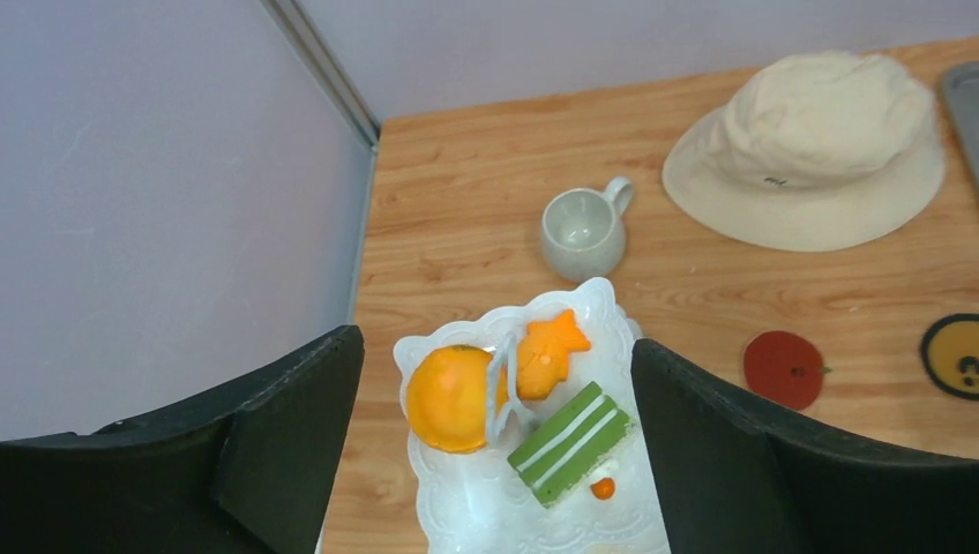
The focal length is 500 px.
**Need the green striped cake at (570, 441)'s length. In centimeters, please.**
Roughly 6.3 centimeters.

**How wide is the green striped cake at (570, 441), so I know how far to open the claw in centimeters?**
Best guess: 3.2 centimeters.

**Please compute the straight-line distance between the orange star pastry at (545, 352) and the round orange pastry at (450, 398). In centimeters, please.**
Roughly 6.1 centimeters.

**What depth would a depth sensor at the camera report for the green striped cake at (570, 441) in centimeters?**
The green striped cake at (570, 441) sits about 25.6 centimeters away.

